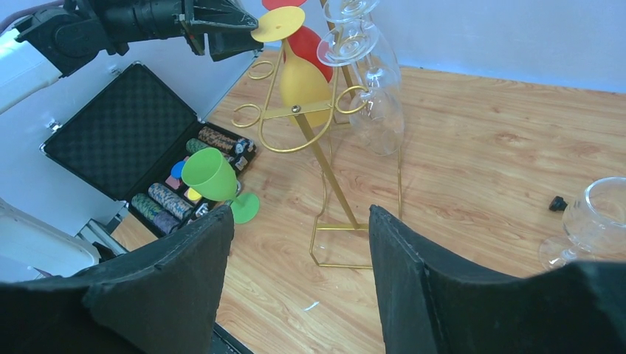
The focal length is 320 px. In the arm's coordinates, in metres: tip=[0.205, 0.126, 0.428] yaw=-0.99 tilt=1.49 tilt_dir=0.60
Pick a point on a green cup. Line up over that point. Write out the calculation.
Green cup: at (212, 180)
Spot straight below the gripper: (389, 338)
Offset right in the image ≈ -0.253 m
Offset up in the image ≈ 0.236 m
Image right, in the arm's axes = (cos(yaw), sin(yaw)) = (cos(-0.99), sin(-0.99)) = (0.549, -0.836)
Image up, in the arm's axes = (-sin(yaw), cos(yaw)) = (0.836, 0.549)
Move = offset right × image right + offset up × image up = -0.253 × (0.549, -0.836) + 0.236 × (0.836, 0.549) = (0.058, 0.341) m
Target = tip + move = (0.205, 0.126) + (0.058, 0.341) = (0.263, 0.467) m
Distance to move = √(0.058² + 0.341²) = 0.346 m
Lined up already (within 0.02 m)? 0.346 ≥ 0.02, so no
